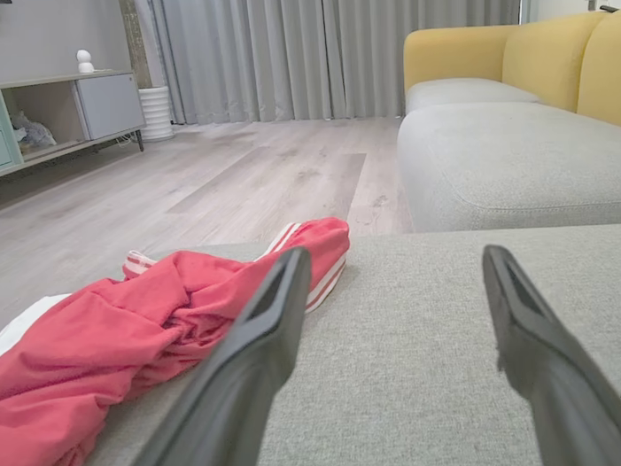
(1) Depth reading at pixel (286, 114) in feet? Number only.
Solution: 12.4
(2) What distance is the red garment near (119, 340) from the camera at in feet? Number only.
Solution: 0.9
(3) What's the z-distance of pixel (479, 225) from the camera in feet? Number only.
Solution: 2.0
(4) I'm checking: pixel (70, 79) further than 4 feet from the camera? (Y/N)
Solution: Y
(5) dist pixel (70, 79) to the red garment near (119, 340) in feet? Number only.
Solution: 8.2
(6) Depth to pixel (103, 103), please. [feet] Number only.
Solution: 8.5
(7) Guess how far pixel (449, 454) is from the lens. [feet] Number only.
Solution: 0.7
(8) Of pixel (47, 150) and pixel (166, 383), which one is farther from the camera?
Solution: pixel (47, 150)
